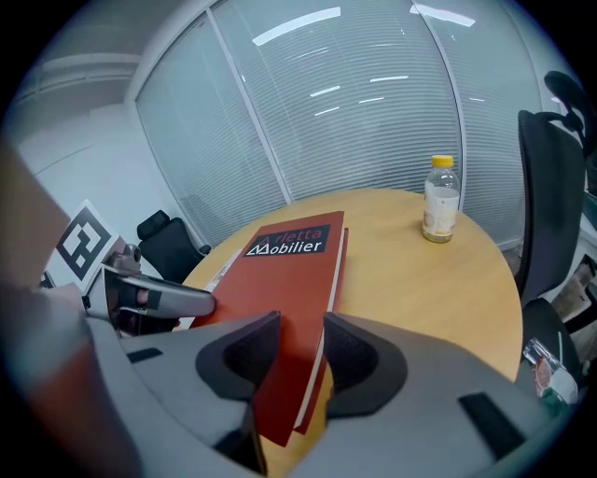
Question: Can you tell how far the red cover at (284,281) is from the camera?
Answer: It's 139 mm away.

Question: What distance is pixel (354,330) from the camera at?
Answer: The depth is 69 mm.

Question: Pixel (262,355) closer than pixel (215,290)?
Answer: Yes

Question: For this image, determine the depth of pixel (229,246).
Answer: Approximately 594 mm.

Question: From the camera's point of view, is pixel (272,158) or pixel (395,256) farther away?
Answer: The more distant is pixel (272,158).

